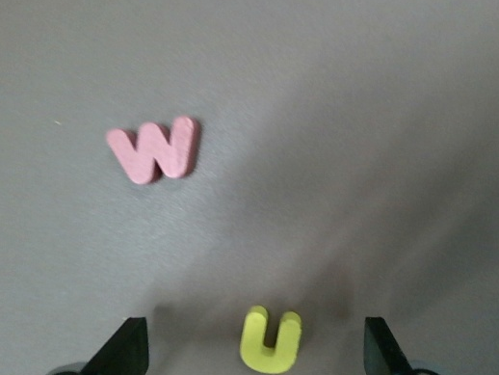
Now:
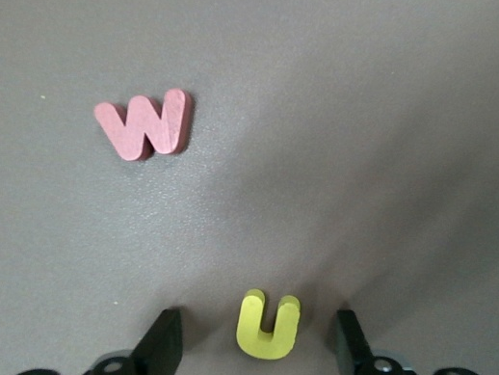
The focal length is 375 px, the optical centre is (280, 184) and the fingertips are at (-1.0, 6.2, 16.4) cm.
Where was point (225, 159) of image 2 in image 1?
[230, 182]
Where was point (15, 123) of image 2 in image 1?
[31, 147]
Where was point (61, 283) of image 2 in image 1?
[72, 300]
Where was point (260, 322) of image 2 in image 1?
[263, 338]
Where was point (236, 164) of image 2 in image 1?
[240, 187]
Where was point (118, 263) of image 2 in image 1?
[127, 281]
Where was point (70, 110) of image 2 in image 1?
[84, 135]
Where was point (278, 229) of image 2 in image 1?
[280, 246]
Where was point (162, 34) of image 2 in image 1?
[171, 64]
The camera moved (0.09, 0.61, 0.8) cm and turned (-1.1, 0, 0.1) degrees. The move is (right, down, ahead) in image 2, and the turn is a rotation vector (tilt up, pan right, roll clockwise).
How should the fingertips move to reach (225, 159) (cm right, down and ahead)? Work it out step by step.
Match in image 1: (230, 182)
Lens distortion: small
Corrected for the turn = (230, 182) rotated by (1.1, 0, -0.1) degrees = (230, 175)
Shift in y = 175 - 159 = 16 px
Pixels from centre = 175 - 184 = -9 px
Depth = (focal length * move down - pixels from centre * move ahead) / shift = (375 * 0.61 - (-9) * 0.8) / 16 = (228.75 - (-7.2)) / 16 = 235.95 / 16 = 14.7 cm
Right of the camera = (x - centre x) * depth / focal length = (225 - 280) * 14.7 / 375 = -2.2 cm
Down from the camera = (y - centre y) * depth / focal length = (159 - 184) * 14.7 / 375 = -1.0 cm
Offset = (right, down, depth) - fingertips = (-2.2, -1.0, 14.7) - (-1.0, 6.2, 16.4) = (-1.2, -7.2, -1.7) cm
If I closed now, would that point be between the fingertips? no
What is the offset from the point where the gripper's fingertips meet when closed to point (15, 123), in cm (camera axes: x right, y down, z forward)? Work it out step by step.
Match in image 1: (31, 147)
Lens distortion: small
Corrected for the turn = (31, 147) rotated by (1.1, 0, -0.1) degrees = (30, 140)
Shift in y = 140 - 123 = 17 px
Pixels from centre = 140 - 184 = -44 px
Depth = (focal length * move down - pixels from centre * move ahead) / shift = (375 * 0.61 - (-44) * 0.8) / 17 = (228.75 - (-35.2)) / 17 = 263.95 / 17 = 15.5 cm
Right of the camera = (x - centre x) * depth / focal length = (15 - 280) * 15.5 / 375 = -11.0 cm
Down from the camera = (y - centre y) * depth / focal length = (123 - 184) * 15.5 / 375 = -2.5 cm
Offset = (right, down, depth) - fingertips = (-11.0, -2.5, 15.5) - (-1.0, 6.2, 16.4) = (-10.0, -8.7, -0.9) cm
If I closed now, would that point be between the fingertips? no
